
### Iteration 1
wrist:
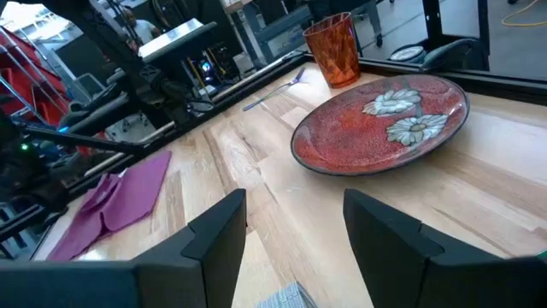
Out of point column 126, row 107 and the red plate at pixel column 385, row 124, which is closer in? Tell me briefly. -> The red plate at pixel column 385, row 124, I think.
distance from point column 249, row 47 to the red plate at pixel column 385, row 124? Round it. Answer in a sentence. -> My estimate is 3.24 meters.
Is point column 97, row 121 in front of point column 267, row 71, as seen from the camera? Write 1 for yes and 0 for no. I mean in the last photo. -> 0

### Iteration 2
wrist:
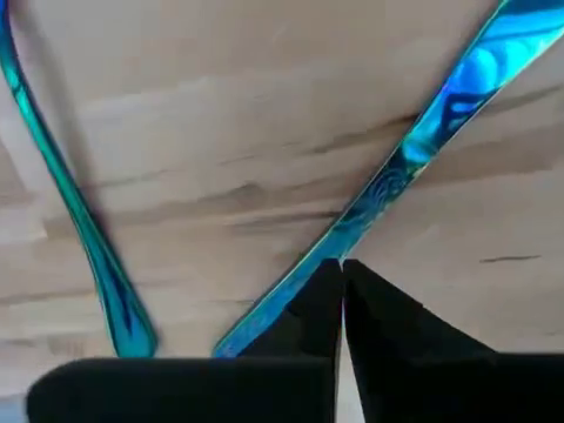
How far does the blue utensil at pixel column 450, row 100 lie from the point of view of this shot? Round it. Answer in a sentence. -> I'd say 0.11 meters.
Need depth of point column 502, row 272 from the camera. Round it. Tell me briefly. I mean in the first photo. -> About 0.04 meters from the camera.
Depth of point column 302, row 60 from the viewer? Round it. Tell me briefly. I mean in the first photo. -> Estimated at 0.80 meters.

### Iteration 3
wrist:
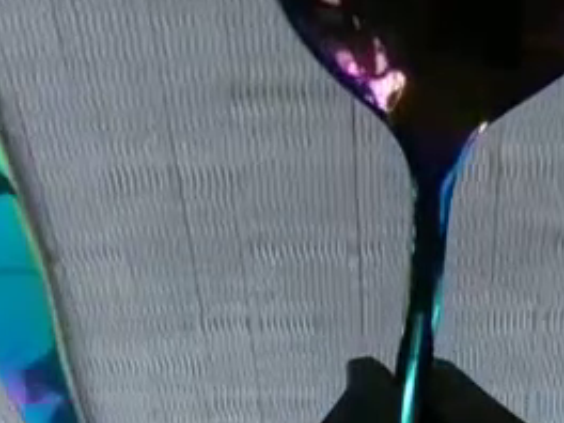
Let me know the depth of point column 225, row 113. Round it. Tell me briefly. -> 0.11 meters.
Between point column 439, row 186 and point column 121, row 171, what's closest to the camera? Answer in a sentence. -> Point column 439, row 186 sits closer.
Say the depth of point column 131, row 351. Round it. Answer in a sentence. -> It's roughly 0.13 meters from the lens.
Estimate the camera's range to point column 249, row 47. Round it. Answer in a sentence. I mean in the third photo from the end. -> It's 3.32 meters away.
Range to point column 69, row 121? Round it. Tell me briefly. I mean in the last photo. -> Roughly 0.12 meters from the viewpoint.
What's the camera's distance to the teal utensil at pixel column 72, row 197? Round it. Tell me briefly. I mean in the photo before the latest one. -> Somewhere near 0.13 meters.
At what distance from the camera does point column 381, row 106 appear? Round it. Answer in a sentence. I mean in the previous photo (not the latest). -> It's roughly 0.11 meters from the lens.
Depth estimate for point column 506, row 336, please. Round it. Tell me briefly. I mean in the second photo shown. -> Depth: 0.13 meters.
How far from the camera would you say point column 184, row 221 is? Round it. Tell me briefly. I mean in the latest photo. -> Approximately 0.12 meters.
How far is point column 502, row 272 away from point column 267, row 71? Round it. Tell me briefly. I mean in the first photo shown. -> roughly 0.81 meters
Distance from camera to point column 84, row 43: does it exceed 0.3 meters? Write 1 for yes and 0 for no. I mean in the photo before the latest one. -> 0
